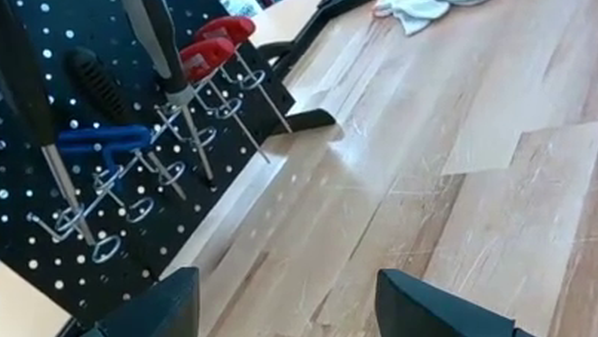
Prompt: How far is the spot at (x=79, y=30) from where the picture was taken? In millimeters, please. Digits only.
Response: 379

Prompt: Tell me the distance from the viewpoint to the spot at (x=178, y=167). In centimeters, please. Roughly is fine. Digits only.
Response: 42

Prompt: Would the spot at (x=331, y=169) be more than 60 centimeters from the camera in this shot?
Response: no

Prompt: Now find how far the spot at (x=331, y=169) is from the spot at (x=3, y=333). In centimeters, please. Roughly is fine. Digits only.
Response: 52

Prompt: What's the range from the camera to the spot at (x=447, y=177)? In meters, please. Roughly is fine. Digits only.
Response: 0.32

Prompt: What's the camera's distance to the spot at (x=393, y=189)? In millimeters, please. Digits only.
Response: 346

